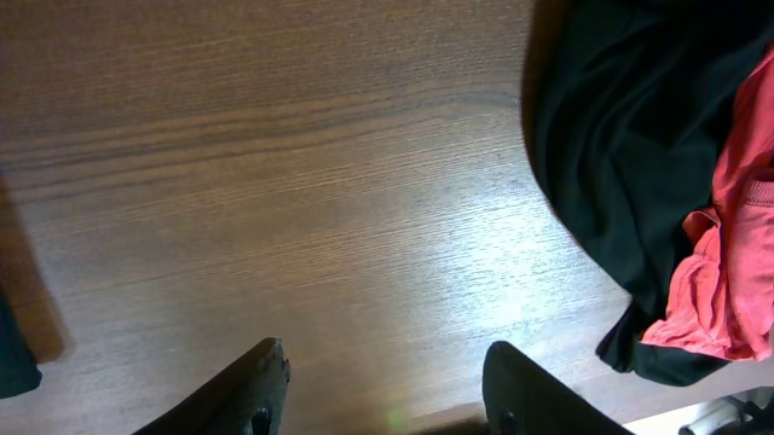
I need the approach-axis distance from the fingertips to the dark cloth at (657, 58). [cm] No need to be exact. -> 18cm.
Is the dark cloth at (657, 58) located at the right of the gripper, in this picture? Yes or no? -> Yes.
